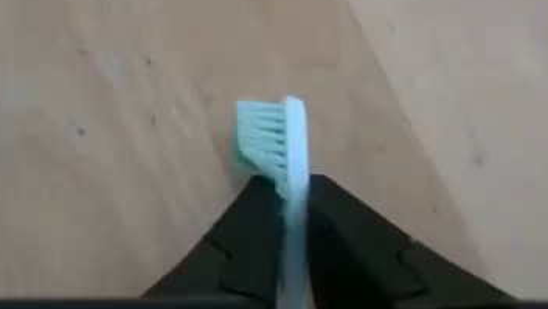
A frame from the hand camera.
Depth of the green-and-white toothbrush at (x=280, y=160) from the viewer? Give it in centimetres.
roughly 10.0 centimetres

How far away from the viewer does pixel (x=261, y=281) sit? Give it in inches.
roughly 2.5 inches

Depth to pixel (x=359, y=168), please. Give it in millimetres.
roughly 113 millimetres

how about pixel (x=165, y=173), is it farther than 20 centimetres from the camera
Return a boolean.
false

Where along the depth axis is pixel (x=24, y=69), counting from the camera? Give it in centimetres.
roughly 10.2 centimetres

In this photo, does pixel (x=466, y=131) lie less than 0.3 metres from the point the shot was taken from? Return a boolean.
true

